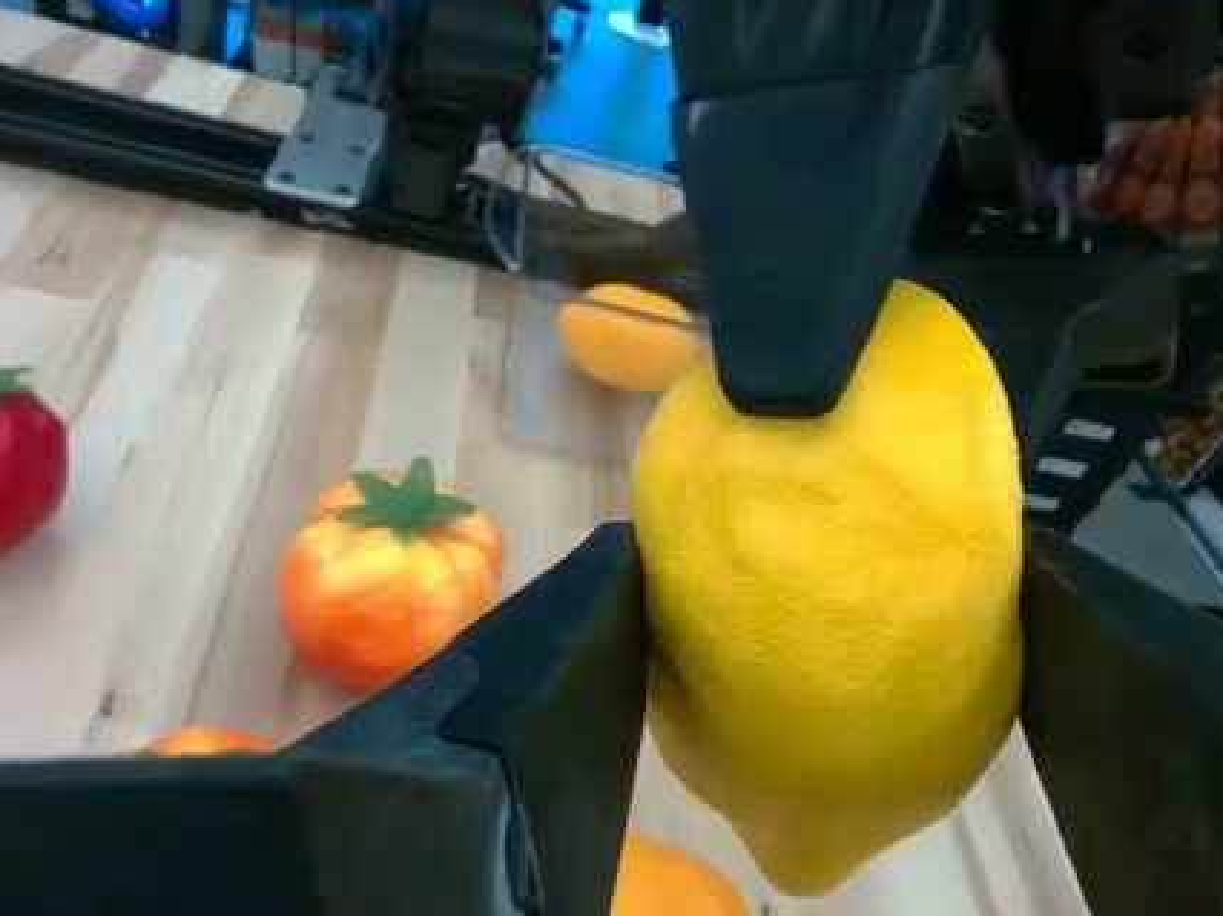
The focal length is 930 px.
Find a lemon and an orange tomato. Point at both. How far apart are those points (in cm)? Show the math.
Lemon: pixel (825, 526), depth ≈ 9.3 cm
Orange tomato: pixel (391, 578), depth ≈ 31.3 cm
Difference in the image plane ≈ 13.4 cm
Depth difference = 31.3 - 9.3 = 22.0 cm
Straight-line distance = sqrt(difference in the image plane^2 + depth difference^2) = sqrt(13.4^2 + 22.0^2) = 25.8 cm
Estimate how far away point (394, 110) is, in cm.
53.6
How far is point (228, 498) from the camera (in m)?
0.39
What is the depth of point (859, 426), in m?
0.10
